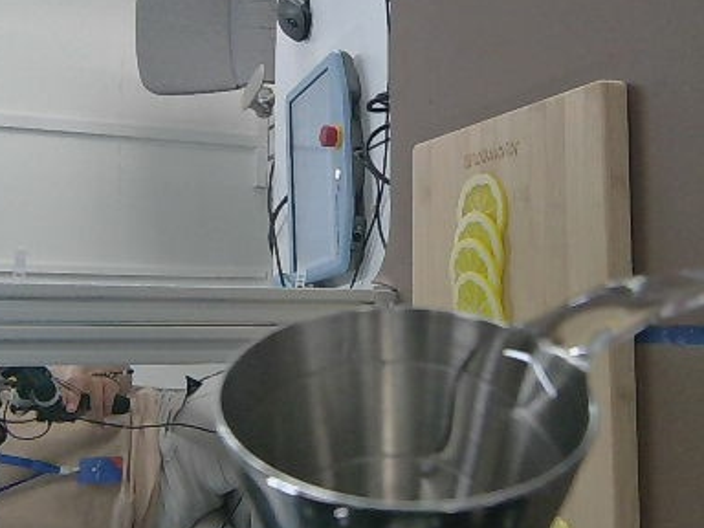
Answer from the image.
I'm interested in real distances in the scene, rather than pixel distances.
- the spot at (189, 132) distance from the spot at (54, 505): 135 centimeters
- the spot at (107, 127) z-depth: 259 centimeters
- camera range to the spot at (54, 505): 169 centimeters
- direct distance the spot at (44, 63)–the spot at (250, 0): 72 centimeters
